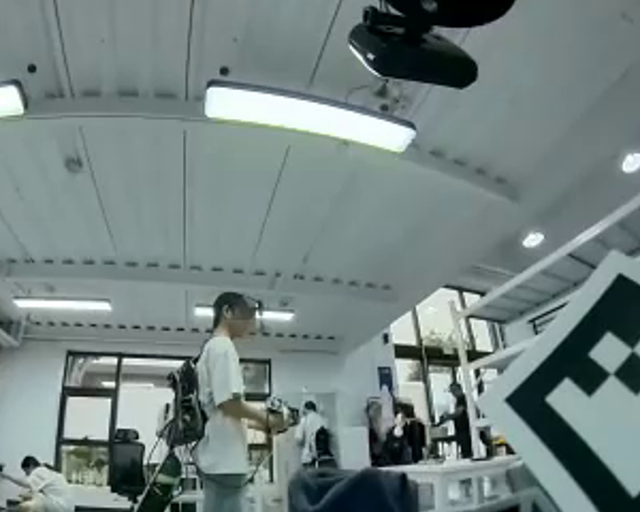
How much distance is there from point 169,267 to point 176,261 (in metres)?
0.146

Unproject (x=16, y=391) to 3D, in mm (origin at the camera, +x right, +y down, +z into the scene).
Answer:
(-4413, 1670, 3128)

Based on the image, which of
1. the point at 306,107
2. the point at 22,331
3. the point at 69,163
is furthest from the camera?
the point at 22,331

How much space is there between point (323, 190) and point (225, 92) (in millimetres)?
1325

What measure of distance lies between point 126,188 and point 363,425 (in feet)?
16.190

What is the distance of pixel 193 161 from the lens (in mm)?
2374

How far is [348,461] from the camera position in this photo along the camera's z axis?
171.06 inches

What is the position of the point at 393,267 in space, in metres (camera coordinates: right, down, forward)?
(0.880, 0.124, 3.936)

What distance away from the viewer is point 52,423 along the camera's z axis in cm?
315.1

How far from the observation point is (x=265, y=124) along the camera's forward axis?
79.28 inches

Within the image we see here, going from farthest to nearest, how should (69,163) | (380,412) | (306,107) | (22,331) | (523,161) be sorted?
(380,412), (22,331), (523,161), (69,163), (306,107)

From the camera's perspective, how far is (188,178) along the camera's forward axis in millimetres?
2493

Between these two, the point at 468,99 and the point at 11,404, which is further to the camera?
the point at 11,404

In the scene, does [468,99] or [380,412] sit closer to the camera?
[468,99]

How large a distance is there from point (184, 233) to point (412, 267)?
2.622 m

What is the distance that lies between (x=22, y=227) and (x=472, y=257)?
4649 mm

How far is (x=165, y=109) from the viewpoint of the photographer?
1.859m

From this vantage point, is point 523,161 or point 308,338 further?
point 308,338

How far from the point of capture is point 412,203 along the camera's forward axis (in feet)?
9.963

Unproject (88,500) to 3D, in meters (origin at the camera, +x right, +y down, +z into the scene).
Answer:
(-3.262, 3.274, 2.886)

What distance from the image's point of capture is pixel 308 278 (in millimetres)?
3939

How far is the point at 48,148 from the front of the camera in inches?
76.25

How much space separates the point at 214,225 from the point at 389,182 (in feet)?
5.217
